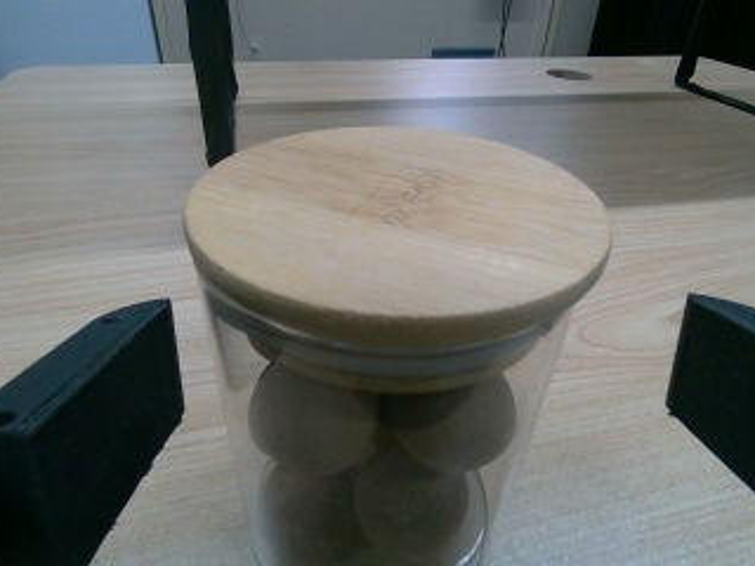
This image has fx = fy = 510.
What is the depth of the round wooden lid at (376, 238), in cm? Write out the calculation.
Real span ≈ 6.6 cm
Endpoints: (187, 238), (609, 238)
Span in pixels = 609 − 187 = 422 px
Depth = focal length × real span / span in pixels = 510 × 6.6 / 422 = 8.0 cm
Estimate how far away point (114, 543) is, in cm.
13.3
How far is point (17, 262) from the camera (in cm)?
23.9
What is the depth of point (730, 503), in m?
0.15
